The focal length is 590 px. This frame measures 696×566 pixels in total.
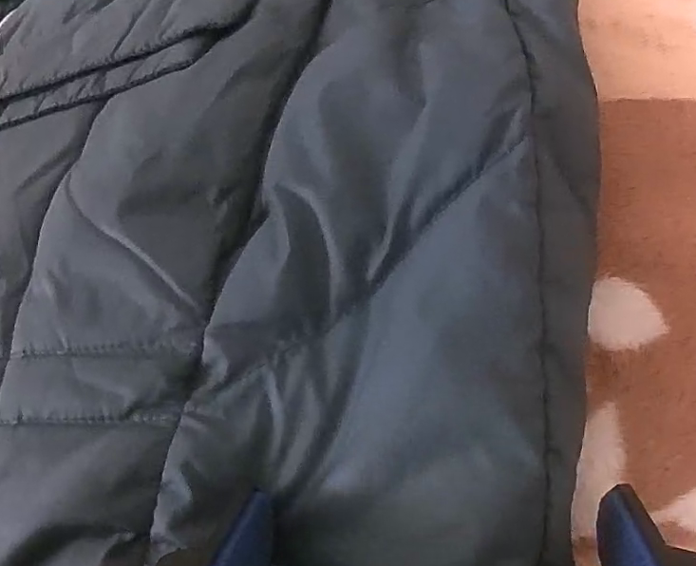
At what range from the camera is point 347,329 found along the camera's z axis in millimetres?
124

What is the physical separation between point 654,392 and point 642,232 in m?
0.045

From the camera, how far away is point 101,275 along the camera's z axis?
14.2 cm

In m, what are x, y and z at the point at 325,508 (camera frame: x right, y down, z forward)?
(-0.005, 0.043, 0.108)

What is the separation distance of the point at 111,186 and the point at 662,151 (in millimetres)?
158

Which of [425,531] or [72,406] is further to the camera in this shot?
[72,406]

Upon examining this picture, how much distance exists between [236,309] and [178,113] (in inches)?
2.74

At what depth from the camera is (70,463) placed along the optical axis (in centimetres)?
12.0

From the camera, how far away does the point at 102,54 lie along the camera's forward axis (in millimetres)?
190

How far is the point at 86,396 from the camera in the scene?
12.8 cm

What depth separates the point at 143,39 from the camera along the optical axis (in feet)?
0.611

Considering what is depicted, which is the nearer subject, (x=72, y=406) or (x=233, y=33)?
(x=72, y=406)

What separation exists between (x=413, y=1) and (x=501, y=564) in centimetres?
16.4

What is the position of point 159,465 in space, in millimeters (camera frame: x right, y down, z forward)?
(-41, 37, 116)

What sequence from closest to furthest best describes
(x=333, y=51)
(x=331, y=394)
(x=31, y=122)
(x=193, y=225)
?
(x=331, y=394), (x=193, y=225), (x=333, y=51), (x=31, y=122)

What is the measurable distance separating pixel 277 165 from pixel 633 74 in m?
0.118

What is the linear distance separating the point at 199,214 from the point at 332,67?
5.6 centimetres

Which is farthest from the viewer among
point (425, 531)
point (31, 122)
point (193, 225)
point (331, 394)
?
point (31, 122)

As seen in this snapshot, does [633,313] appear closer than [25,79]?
Yes

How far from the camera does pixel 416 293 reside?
12.0 centimetres

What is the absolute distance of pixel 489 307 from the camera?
111mm

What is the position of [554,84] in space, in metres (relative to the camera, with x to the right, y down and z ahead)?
(0.049, -0.050, 0.133)

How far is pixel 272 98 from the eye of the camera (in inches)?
6.26
